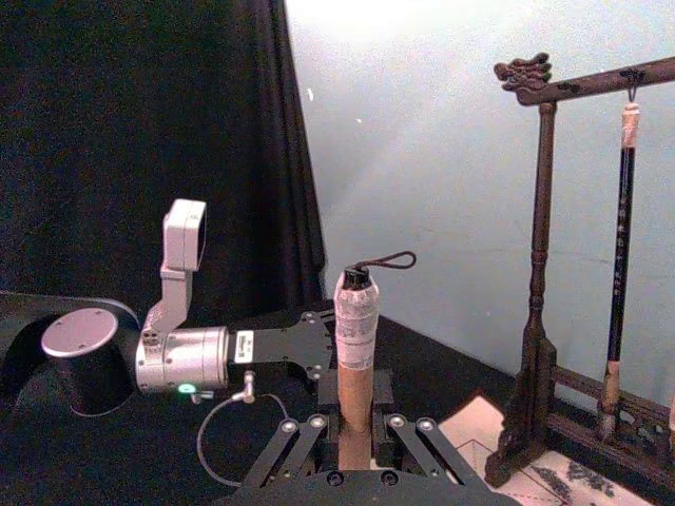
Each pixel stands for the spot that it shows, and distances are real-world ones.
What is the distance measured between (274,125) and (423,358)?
1.987ft

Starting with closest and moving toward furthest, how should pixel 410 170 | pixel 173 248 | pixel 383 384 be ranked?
pixel 383 384 → pixel 173 248 → pixel 410 170

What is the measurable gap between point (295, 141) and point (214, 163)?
0.19 meters

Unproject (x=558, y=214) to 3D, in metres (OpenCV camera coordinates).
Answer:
(0.253, -0.044, 0.467)

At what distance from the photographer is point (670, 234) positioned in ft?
1.23

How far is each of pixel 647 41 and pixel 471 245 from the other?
0.30 meters

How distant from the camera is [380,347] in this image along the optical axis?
0.69 m

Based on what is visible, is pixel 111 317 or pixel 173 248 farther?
pixel 111 317

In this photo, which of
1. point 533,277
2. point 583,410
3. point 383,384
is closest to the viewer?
point 383,384

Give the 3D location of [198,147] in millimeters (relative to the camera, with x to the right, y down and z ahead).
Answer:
(-292, -228, 886)

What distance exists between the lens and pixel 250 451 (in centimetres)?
46.6

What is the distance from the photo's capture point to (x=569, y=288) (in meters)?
0.47

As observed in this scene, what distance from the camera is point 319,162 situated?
93.4 cm

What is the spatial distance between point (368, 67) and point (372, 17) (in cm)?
7.8

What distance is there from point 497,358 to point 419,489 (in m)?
0.54

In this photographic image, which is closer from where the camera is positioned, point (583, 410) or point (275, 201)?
point (583, 410)

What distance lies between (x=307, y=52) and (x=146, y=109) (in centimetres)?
35.4

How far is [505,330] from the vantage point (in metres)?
0.56

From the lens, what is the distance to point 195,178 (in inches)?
35.00

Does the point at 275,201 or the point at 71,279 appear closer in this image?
the point at 71,279

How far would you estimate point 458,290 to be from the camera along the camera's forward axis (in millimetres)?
628

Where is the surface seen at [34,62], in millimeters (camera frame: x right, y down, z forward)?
(-539, -342, 738)

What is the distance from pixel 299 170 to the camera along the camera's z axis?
95.9 centimetres
